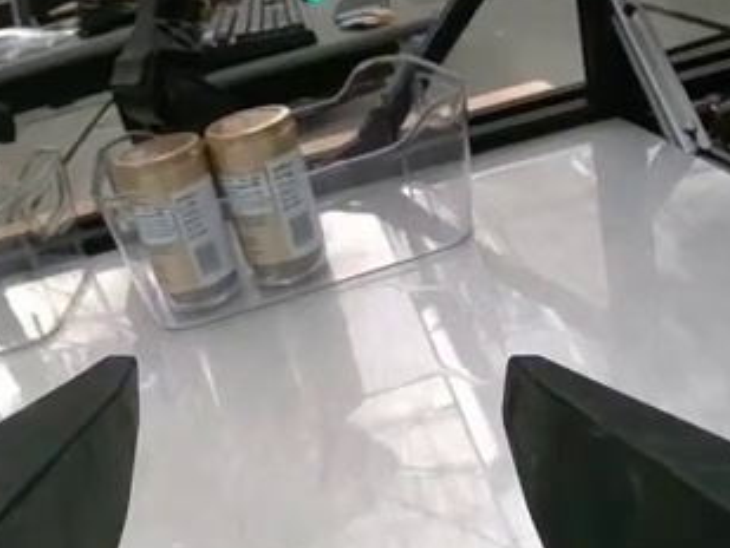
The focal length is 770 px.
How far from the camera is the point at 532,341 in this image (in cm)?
42.5

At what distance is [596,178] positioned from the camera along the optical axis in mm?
595

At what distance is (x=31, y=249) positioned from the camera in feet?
2.171

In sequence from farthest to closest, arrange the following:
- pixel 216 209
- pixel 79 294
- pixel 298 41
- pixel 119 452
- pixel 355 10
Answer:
pixel 355 10
pixel 298 41
pixel 79 294
pixel 216 209
pixel 119 452

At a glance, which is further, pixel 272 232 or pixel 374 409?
pixel 272 232

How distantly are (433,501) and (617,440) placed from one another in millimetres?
264

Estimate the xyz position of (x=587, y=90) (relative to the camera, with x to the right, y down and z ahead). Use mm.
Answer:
(192, -161, 701)

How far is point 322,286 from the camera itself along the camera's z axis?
20.79 inches

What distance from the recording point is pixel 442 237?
1.806 feet

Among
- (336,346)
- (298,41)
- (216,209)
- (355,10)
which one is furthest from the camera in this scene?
(355,10)

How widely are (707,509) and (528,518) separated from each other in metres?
0.262

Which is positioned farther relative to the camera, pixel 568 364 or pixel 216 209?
pixel 216 209

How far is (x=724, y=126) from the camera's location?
2.342ft

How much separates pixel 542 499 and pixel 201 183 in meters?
0.424

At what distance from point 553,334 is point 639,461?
355mm

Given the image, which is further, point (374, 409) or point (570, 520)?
point (374, 409)

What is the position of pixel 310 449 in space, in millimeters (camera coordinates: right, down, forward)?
(-28, 86, 380)

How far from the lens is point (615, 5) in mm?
646

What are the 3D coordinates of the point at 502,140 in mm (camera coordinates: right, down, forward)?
(118, -119, 698)

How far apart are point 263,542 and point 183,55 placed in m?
0.423

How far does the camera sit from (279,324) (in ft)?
1.627

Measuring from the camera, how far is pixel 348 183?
526mm

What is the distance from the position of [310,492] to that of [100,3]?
930mm
